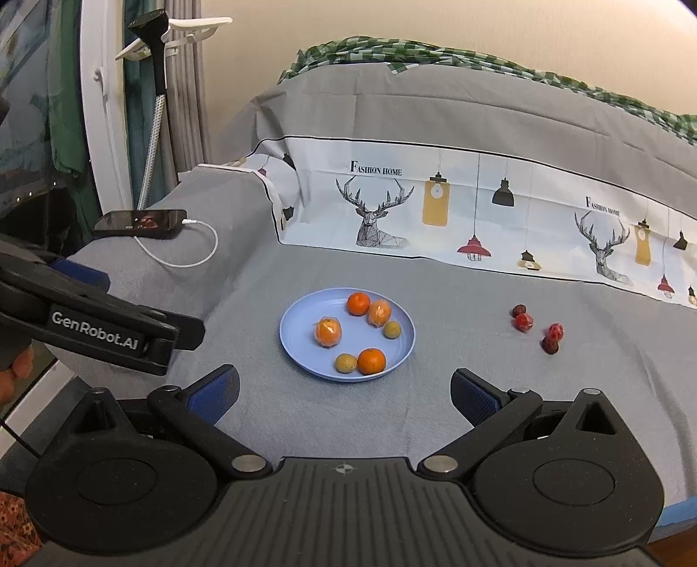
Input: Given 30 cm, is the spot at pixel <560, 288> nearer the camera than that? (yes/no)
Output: no
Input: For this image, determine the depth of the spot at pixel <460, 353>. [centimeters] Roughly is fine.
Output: approximately 47 cm
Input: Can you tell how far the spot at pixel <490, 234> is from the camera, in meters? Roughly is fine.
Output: approximately 0.73 m
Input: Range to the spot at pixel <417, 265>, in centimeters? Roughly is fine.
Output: approximately 68 cm
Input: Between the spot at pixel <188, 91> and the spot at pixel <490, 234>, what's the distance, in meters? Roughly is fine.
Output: approximately 1.08 m
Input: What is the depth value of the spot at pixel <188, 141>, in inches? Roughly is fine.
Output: approximately 38 in
